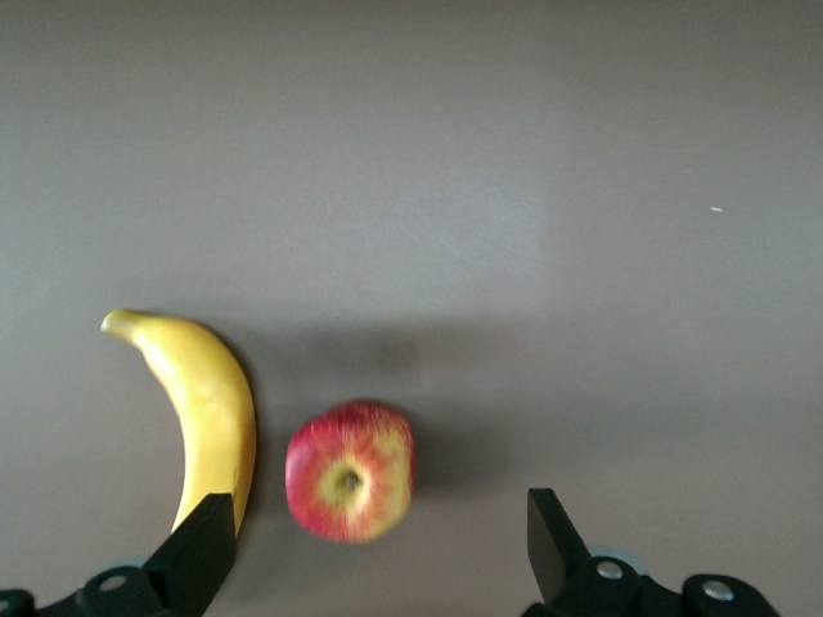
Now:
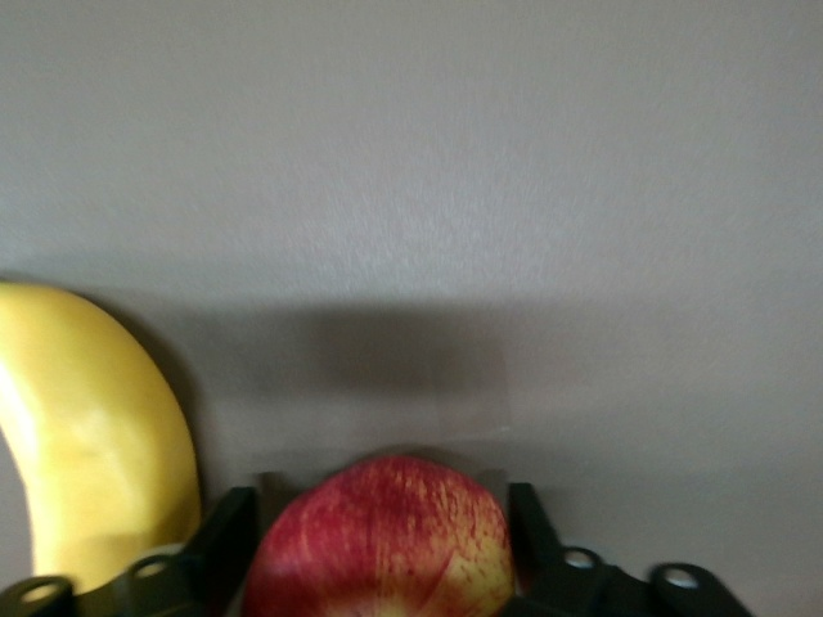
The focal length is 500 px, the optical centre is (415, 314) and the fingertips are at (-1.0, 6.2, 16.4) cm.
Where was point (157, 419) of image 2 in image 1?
[238, 384]
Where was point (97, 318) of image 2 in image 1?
[206, 334]
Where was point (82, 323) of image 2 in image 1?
[201, 337]
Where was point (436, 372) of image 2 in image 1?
[380, 359]
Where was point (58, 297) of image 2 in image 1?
[187, 324]
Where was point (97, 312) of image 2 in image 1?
[205, 331]
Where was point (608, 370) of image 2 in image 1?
[473, 357]
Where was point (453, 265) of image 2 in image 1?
[388, 302]
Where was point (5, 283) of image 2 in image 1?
[161, 317]
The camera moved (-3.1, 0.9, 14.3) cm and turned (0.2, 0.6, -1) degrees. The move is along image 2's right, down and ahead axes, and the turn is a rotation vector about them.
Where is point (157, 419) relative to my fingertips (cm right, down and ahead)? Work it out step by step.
Match in image 1: (238, 384)
Lens distortion: small
Without the rotation = (238, 384) rotated by (-0.2, -0.6, 1) degrees = (231, 383)
Parallax in x = 231 - 157 = 74 px
Pixels from centre = 231 - 415 = -184 px
Depth = (focal length * move right - pixels from centre * move ahead) / parallax = (500 * (-3.1) - (-184) * 14.3) / 74 = (-1550 - (-2631.2)) / 74 = 1081.2 / 74 = 14.6 cm
Right of the camera = (x - centre x) * depth / focal length = (157 - 415) * 14.6 / 500 = -7.5 cm
Down from the camera = (y - centre y) * depth / focal length = (419 - 314) * 14.6 / 500 = 3.1 cm
Offset = (right, down, depth) - fingertips = (-7.5, 3.1, 14.6) - (-1.0, 6.2, 16.4) = (-6.5, -3.1, -1.8) cm
If I closed now, would that point be between the fingertips? no
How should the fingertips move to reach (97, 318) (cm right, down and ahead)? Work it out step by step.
Match in image 1: (206, 334)
Lens distortion: small
Without the rotation = (206, 334) rotated by (-0.2, -0.6, 1) degrees = (199, 332)
Parallax in x = 199 - 97 = 102 px
Pixels from centre = 199 - 415 = -216 px
Depth = (focal length * move right - pixels from centre * move ahead) / parallax = (500 * (-3.1) - (-216) * 14.3) / 102 = (-1550 - (-3088.8)) / 102 = 1538.8 / 102 = 15.1 cm
Right of the camera = (x - centre x) * depth / focal length = (97 - 415) * 15.1 / 500 = -9.6 cm
Down from the camera = (y - centre y) * depth / focal length = (318 - 314) * 15.1 / 500 = 0.1 cm
Offset = (right, down, depth) - fingertips = (-9.6, 0.1, 15.1) - (-1.0, 6.2, 16.4) = (-8.6, -6.1, -1.3) cm
If I closed now, would that point be between the fingertips? no
